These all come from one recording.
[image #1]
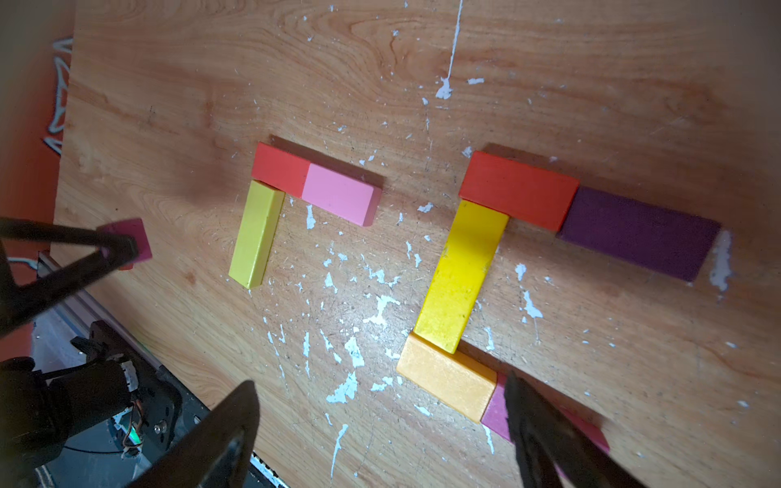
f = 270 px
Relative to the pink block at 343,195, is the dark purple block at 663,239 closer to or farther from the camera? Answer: closer
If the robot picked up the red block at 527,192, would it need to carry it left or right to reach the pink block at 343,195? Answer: left
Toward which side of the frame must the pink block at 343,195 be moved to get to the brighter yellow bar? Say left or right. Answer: right
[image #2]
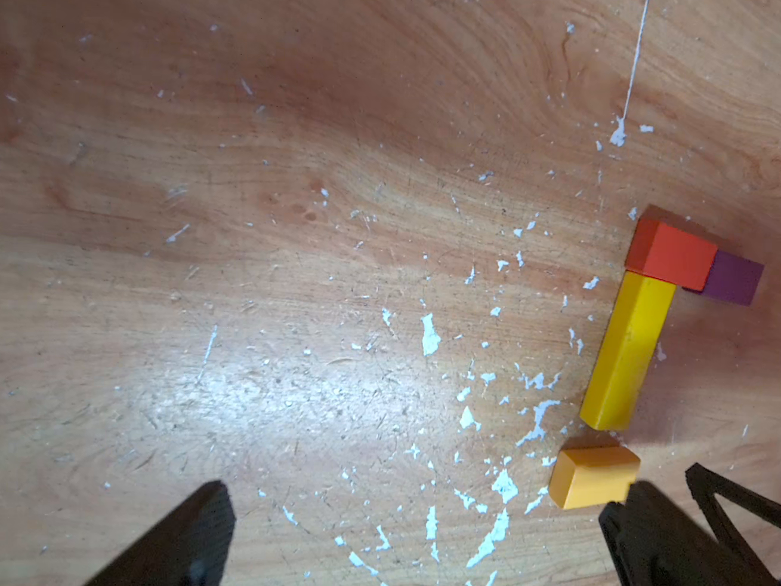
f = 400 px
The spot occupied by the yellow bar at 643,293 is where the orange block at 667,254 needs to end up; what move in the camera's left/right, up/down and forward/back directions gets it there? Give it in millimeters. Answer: left: 13 millimetres / down: 21 millimetres / forward: 1 millimetre
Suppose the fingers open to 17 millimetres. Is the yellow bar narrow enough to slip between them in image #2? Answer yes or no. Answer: no
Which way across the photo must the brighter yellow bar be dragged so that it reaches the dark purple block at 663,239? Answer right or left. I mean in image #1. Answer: right
